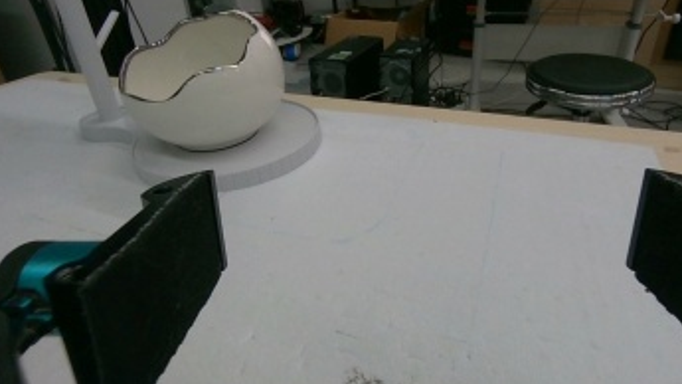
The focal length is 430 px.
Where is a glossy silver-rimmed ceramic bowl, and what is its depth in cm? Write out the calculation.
Location: (200, 78)
Edges: (138, 126), (276, 43)
Span in the image = √((276 − 138)² + (126 − 43)²) = 161 px
Actual span ≈ 12.6 cm
Distance = focal length × actual span / span in the image = 430 × 12.6 / 161 = 33.7 cm
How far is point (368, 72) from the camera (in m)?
1.848
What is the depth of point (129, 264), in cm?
6.2
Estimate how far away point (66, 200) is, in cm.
33.2
